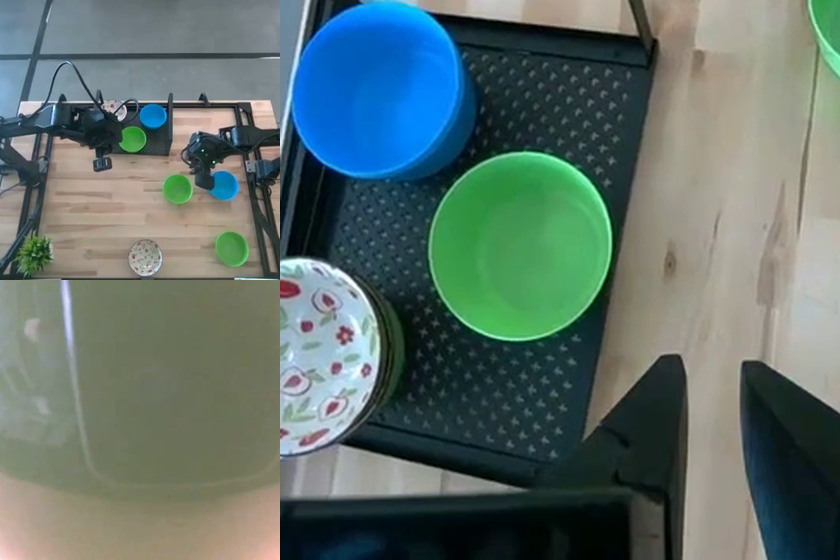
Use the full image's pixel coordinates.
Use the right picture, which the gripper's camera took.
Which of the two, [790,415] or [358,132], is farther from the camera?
[358,132]

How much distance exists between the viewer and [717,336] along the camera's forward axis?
14.29 inches

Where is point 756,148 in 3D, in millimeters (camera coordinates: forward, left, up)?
(367, -134, 91)

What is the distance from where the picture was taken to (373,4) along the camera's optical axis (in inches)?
15.66

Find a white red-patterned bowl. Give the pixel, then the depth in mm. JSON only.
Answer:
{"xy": [287, 356], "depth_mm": 418}

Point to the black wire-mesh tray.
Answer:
(542,384)

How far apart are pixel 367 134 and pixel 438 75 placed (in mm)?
66

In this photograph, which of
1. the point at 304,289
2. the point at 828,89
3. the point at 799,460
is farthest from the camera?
the point at 304,289

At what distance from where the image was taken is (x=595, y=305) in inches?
15.21

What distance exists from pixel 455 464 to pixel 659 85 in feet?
0.99

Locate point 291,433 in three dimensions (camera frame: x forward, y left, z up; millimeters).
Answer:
(384, 164, -96)

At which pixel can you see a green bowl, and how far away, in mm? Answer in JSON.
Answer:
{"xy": [520, 244], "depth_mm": 401}

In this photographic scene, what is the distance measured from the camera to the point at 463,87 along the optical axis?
0.38 meters

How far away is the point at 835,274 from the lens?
34.3cm

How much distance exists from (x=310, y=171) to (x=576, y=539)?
469 mm

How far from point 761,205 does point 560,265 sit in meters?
0.14

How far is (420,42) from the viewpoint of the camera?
0.41 m

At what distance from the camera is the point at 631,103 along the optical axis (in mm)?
394

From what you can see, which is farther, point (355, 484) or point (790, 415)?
point (355, 484)

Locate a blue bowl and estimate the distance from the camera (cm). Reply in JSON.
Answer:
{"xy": [377, 87], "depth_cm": 43.9}

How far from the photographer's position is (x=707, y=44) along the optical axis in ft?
1.26
